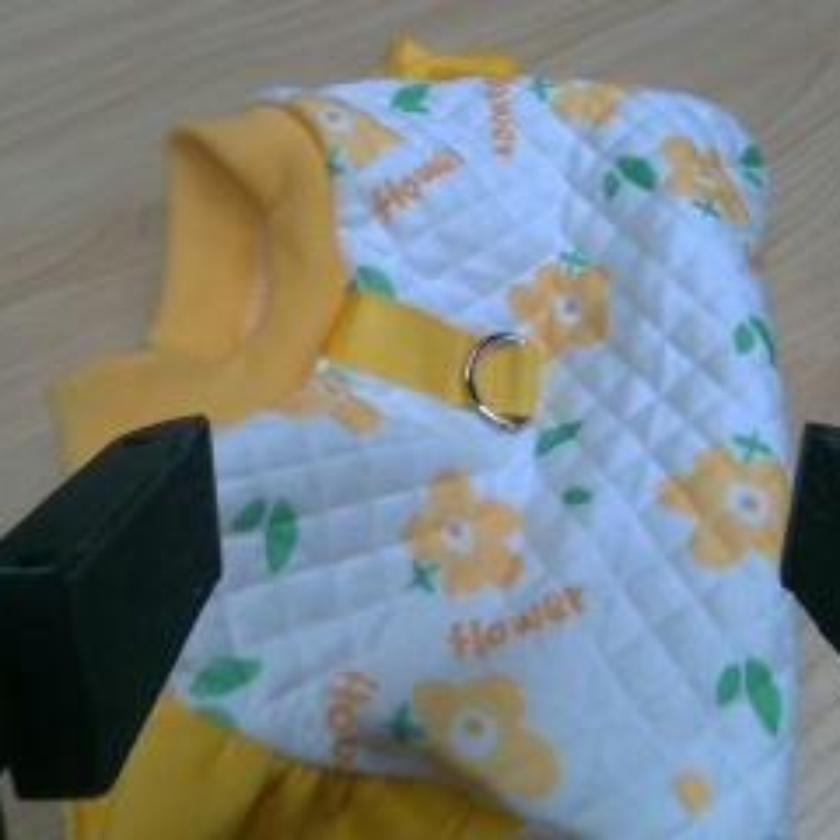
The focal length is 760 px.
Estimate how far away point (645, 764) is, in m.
0.14
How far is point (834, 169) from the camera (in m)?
0.26
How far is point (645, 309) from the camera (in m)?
0.19
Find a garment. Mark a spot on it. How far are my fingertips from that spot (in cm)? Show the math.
Where the fingertips would meet: pixel (492, 471), depth ≈ 11.4 cm
Garment: pixel (491, 659), depth ≈ 15.0 cm
Ahead = object depth − fingertip depth = 15.0 − 11.4 = 3.6 cm
Right of the fingertips ≈ 0.3 cm
Down from the fingertips ≈ 4.0 cm
Straight-line distance = √(ahead² + right² + down²) = √(3.6² + 0.3² + 4.0²) = 5.4 cm
